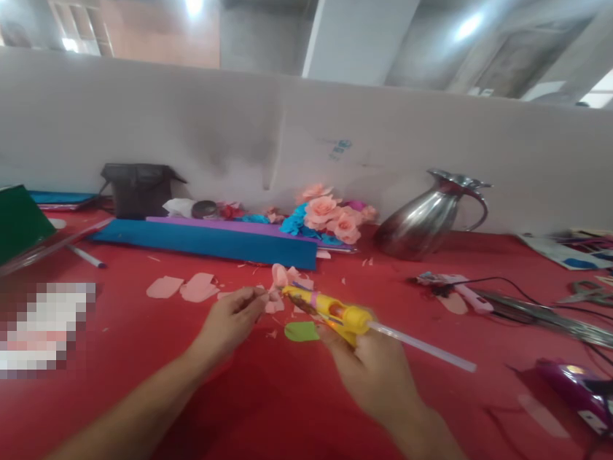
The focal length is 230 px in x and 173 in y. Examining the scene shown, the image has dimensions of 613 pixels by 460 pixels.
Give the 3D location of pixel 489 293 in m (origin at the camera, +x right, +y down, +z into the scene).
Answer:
(0.376, 0.181, 0.558)

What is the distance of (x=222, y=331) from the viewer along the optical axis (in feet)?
0.749

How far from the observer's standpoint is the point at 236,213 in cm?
60.4

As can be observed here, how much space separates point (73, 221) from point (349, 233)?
658 mm

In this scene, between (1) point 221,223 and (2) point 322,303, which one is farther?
(1) point 221,223

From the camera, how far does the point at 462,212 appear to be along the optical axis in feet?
2.597

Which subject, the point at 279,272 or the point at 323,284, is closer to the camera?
the point at 279,272

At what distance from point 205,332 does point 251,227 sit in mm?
366

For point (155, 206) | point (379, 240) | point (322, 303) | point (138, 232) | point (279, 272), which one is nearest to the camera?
point (322, 303)

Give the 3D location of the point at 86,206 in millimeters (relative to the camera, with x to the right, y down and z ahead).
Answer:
(-584, -87, 517)

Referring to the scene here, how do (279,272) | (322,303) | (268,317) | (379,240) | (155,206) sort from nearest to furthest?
(322,303)
(279,272)
(268,317)
(155,206)
(379,240)

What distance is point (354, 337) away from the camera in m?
0.234

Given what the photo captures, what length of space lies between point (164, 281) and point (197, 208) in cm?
29.3

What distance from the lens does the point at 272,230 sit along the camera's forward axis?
563 mm

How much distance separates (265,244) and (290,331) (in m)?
0.223

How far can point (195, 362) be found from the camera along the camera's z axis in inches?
7.97

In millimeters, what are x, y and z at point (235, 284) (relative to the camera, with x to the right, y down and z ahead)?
(-134, 135, 408)

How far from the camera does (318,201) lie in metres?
0.541

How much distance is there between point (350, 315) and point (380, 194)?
0.532 meters

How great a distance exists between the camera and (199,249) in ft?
1.500

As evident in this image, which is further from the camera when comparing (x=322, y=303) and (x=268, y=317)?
(x=268, y=317)

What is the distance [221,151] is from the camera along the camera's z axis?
51.9 centimetres

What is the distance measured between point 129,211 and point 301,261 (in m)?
0.454
